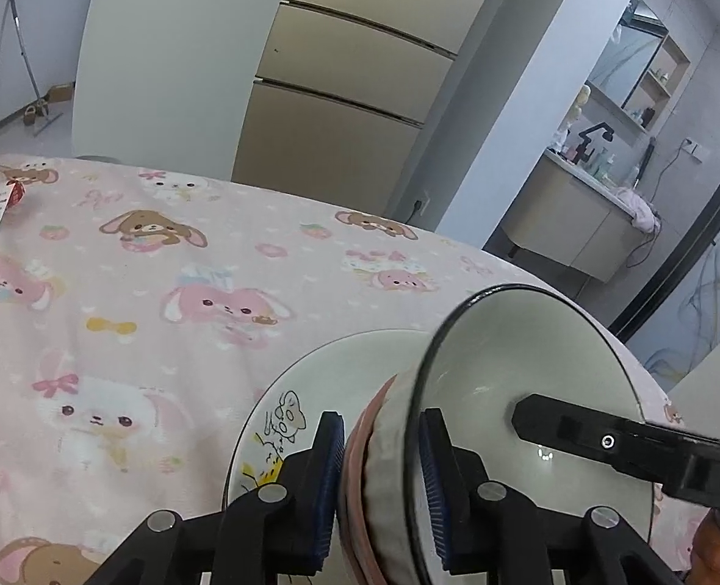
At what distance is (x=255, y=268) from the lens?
288 mm

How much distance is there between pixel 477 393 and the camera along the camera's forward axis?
0.433ft

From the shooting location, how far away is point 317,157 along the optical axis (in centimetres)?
109.7

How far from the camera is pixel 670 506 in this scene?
0.749ft

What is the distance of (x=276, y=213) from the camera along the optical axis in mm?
362

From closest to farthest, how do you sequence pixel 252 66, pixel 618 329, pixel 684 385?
pixel 684 385 < pixel 252 66 < pixel 618 329

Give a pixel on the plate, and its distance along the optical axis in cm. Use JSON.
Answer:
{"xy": [283, 418], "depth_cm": 15.4}

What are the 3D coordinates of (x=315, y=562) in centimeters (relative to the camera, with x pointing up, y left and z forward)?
(-5.3, 1.0, 6.0)

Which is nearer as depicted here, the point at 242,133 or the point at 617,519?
the point at 617,519

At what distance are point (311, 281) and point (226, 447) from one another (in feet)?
0.518

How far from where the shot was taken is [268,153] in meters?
1.070

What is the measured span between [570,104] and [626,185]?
35.04 inches

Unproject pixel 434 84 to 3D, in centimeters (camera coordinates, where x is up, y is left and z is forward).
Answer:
(62.2, -20.9, 97.6)

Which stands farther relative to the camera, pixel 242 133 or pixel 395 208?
pixel 395 208

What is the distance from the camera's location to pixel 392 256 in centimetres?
37.6

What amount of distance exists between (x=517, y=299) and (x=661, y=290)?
81.03 inches

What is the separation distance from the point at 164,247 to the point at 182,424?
155 mm

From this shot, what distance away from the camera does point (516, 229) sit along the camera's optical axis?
4.870ft
